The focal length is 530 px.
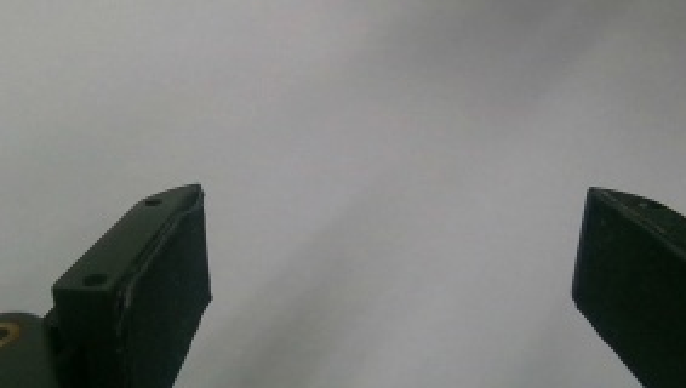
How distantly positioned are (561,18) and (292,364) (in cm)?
20.6

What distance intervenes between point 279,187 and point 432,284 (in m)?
0.060

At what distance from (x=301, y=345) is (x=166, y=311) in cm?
7.9

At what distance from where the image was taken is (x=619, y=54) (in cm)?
24.8

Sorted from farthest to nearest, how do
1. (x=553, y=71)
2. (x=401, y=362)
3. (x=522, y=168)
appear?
(x=553, y=71) > (x=522, y=168) > (x=401, y=362)

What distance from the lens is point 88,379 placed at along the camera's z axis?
2.60 inches

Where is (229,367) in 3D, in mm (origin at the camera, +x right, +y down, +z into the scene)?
(-32, 48, 144)

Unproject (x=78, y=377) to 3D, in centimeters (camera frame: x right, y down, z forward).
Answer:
(-3.3, 2.3, 6.5)

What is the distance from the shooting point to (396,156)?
0.193m

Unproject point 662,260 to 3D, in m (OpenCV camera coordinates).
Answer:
(0.048, 0.010, 0.078)

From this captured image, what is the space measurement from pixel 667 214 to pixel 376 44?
6.06 inches

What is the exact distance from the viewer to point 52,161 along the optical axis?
6.53 inches

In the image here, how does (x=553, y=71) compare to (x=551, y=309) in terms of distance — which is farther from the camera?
(x=553, y=71)

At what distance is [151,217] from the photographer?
0.085 m

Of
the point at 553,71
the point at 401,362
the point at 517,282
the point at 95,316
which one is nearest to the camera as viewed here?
the point at 95,316

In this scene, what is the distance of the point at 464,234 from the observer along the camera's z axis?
182 millimetres

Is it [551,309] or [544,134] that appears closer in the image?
[551,309]

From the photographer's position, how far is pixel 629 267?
0.282 feet

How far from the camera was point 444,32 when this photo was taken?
23.3 cm

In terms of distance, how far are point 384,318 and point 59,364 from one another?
11.0 centimetres

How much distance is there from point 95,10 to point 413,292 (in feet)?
0.518

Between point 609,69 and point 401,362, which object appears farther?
point 609,69

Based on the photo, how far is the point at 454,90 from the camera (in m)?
0.216
